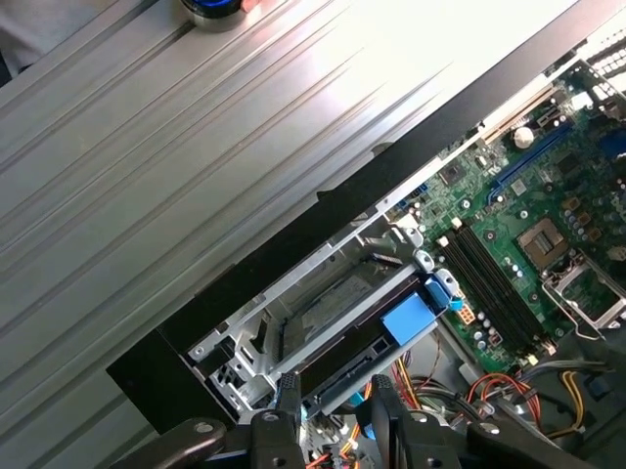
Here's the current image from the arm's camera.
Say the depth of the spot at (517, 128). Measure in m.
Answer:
I'd say 0.361 m.
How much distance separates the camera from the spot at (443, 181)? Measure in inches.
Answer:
Around 14.3 in.
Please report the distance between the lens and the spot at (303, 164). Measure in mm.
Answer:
About 374 mm from the camera.
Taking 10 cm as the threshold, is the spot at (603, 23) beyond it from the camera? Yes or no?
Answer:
Yes.
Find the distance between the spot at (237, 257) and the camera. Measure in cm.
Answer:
Maybe 37.2 cm.
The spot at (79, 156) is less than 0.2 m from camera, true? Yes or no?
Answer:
No.
